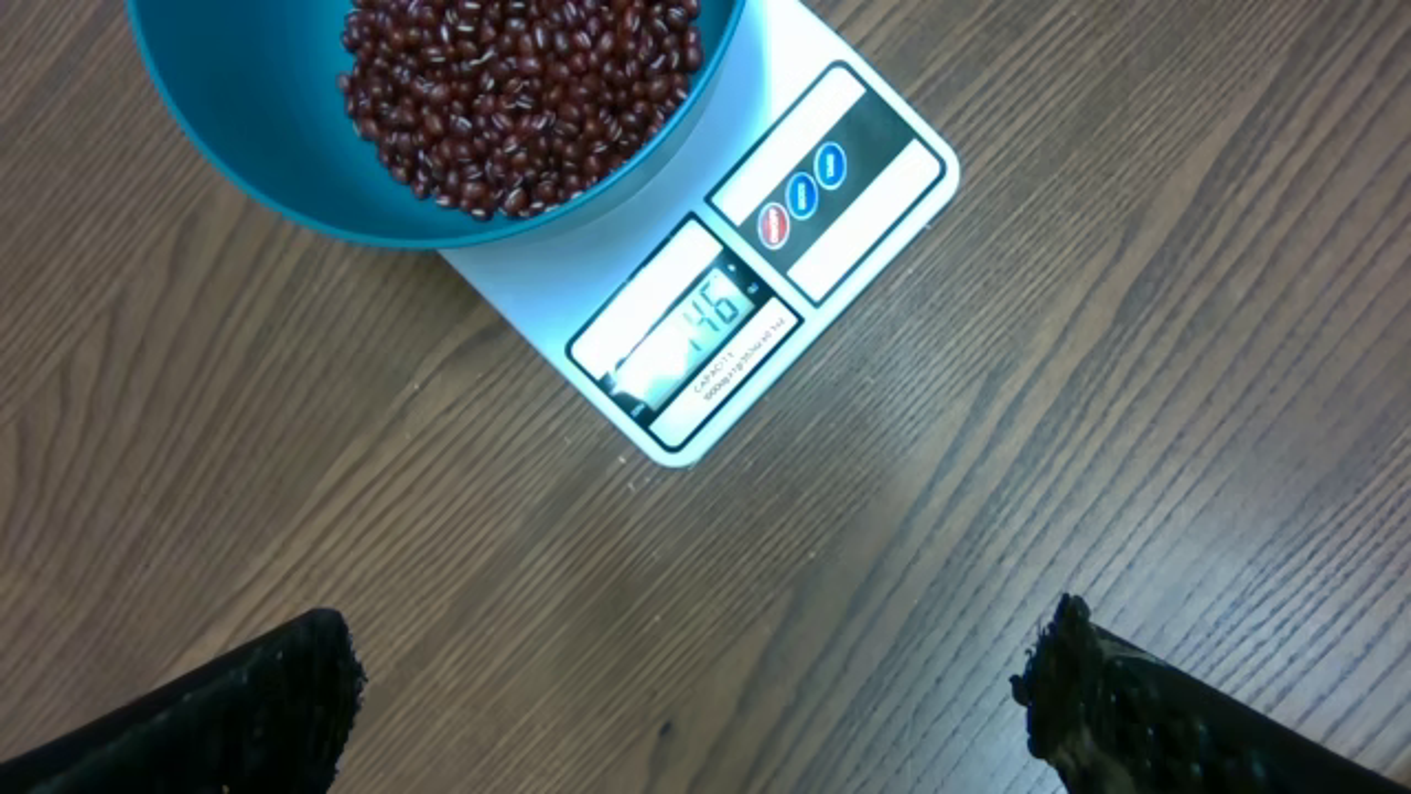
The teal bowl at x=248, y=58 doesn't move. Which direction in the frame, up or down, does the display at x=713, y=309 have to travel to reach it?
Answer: up
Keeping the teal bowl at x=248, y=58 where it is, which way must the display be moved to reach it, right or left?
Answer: left
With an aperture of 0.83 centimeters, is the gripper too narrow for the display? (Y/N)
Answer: Y
